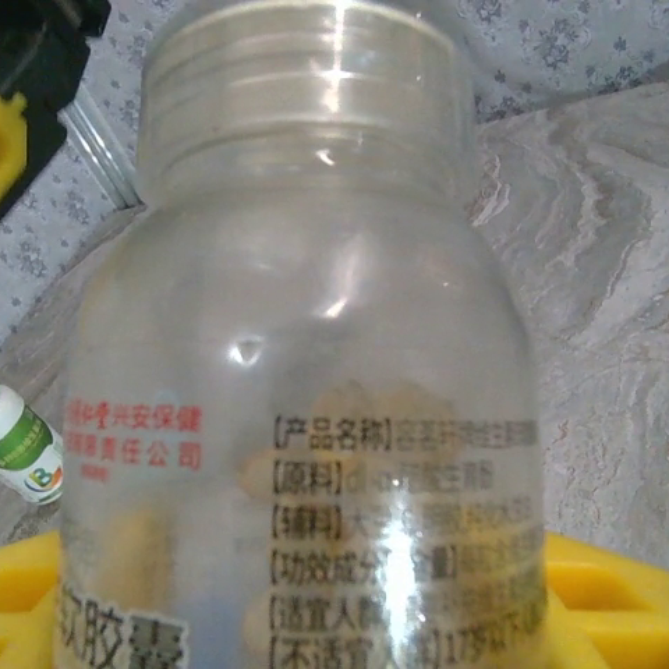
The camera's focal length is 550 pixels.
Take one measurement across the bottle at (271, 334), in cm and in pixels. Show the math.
Real size ≈ 4.8 cm
Edge pixels: (77, 334), (524, 334)
Apparent size = 524 - 77 = 447 px
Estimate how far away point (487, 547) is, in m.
0.048
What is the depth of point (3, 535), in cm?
39.6
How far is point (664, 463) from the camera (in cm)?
26.2
